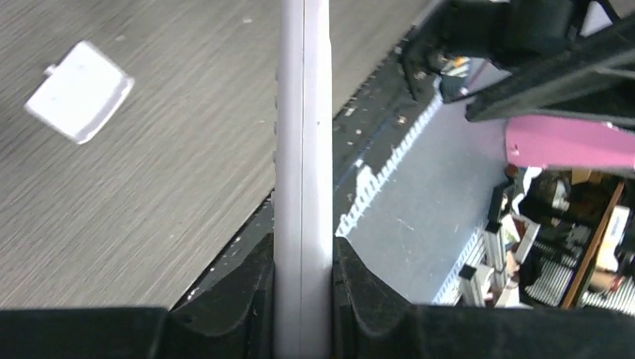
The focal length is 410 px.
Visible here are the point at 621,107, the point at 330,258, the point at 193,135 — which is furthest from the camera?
the point at 193,135

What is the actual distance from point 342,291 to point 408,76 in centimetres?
41.1

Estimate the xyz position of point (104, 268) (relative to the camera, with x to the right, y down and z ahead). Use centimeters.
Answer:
(-14.4, 6.0, 26.8)

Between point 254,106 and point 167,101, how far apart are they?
74 mm

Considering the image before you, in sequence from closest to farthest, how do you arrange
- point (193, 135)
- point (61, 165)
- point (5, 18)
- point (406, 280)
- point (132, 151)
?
point (5, 18)
point (61, 165)
point (132, 151)
point (193, 135)
point (406, 280)

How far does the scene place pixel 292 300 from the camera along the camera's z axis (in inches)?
4.12

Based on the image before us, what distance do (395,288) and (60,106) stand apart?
49.5 cm

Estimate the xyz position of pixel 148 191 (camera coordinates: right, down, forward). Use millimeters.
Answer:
(-117, 9, 278)

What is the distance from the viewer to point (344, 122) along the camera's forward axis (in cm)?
41.4

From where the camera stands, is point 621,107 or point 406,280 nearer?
point 621,107

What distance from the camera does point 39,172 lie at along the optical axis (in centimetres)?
22.6

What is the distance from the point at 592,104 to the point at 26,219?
11.11 inches

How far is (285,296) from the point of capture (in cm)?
10.5

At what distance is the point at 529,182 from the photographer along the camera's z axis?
922mm

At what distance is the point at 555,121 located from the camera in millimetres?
716

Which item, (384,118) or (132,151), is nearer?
(132,151)

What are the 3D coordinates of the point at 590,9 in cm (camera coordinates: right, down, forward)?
(25.9, -16.1, 39.1)

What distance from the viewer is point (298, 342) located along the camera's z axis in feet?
0.33

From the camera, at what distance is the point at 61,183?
0.774 feet

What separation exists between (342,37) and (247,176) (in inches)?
6.23

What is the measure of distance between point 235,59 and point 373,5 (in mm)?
170

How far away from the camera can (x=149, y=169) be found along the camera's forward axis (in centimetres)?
27.4
